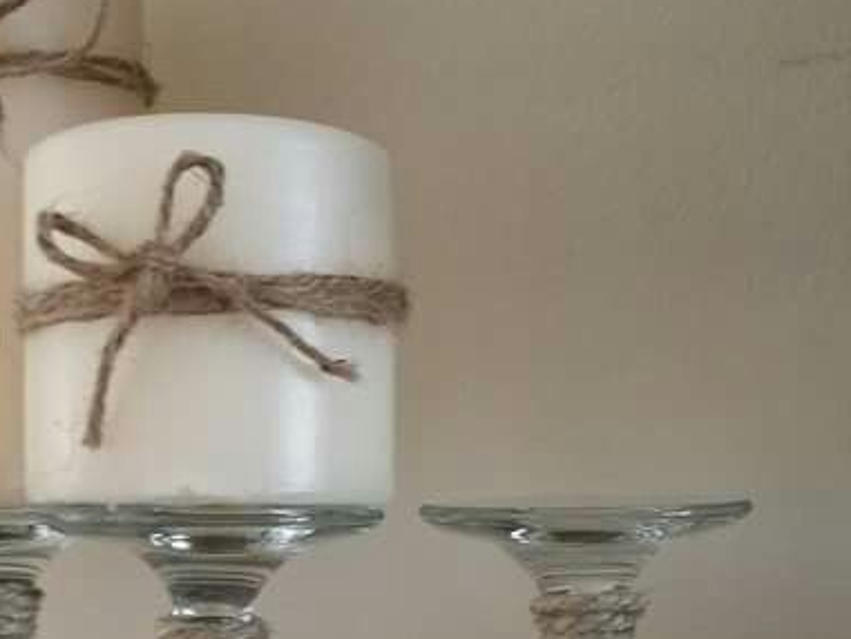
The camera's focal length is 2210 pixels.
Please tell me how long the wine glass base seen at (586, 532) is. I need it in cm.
I make the wine glass base seen at (586, 532) about 7.0 cm.

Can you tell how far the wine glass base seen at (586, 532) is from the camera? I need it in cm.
Estimated at 48.5 cm.

